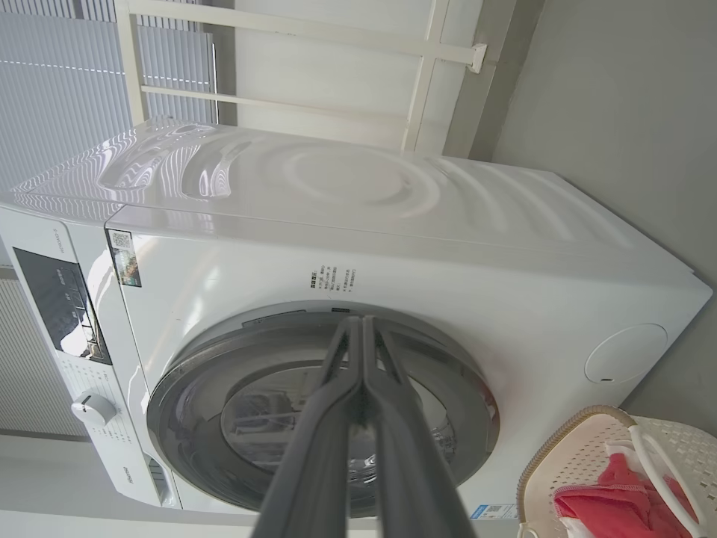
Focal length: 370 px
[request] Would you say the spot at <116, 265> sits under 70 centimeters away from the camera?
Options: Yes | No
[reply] Yes
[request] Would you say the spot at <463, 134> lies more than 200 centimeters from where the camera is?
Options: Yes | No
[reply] No
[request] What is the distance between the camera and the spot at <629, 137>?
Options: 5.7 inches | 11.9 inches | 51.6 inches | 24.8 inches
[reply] 24.8 inches
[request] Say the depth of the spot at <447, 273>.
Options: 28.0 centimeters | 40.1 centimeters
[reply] 40.1 centimeters
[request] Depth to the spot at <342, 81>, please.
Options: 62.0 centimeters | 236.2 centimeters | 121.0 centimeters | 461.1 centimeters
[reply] 121.0 centimeters
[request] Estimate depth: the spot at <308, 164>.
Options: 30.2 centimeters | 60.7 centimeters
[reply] 60.7 centimeters
